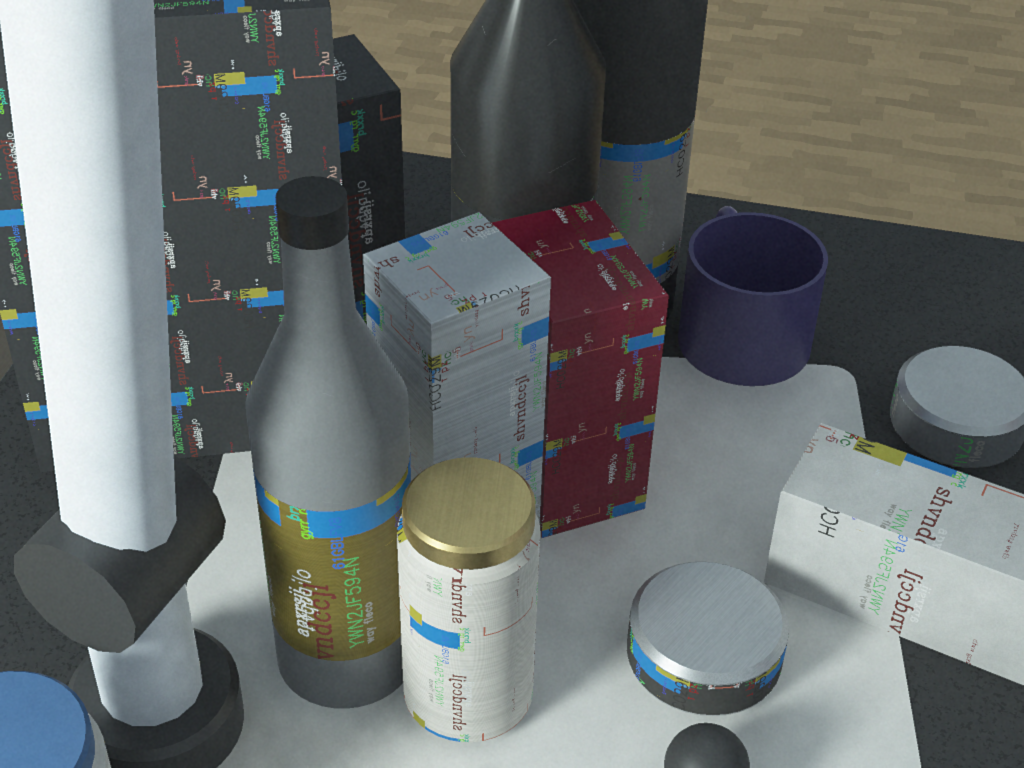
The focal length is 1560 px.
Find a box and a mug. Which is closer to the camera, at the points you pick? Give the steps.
Box: pixel (594, 364), depth ≈ 84.2 cm
Mug: pixel (746, 320), depth ≈ 99.0 cm
Depths: 84.2 < 99.0
Closer: box
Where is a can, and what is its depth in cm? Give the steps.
Pixel: (707, 638)
Edges: (629, 622), (784, 655)
Span in the image = √((784 - 629)² + (655 - 622)²) = 158 px
Physical span ≈ 8.3 cm
Distance from the camera = focal length × physical span / span in the image = 1560 × 8.3 / 158 = 81.9 cm
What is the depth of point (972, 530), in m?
0.828
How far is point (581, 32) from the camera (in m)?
0.851
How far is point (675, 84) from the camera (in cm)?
93.9
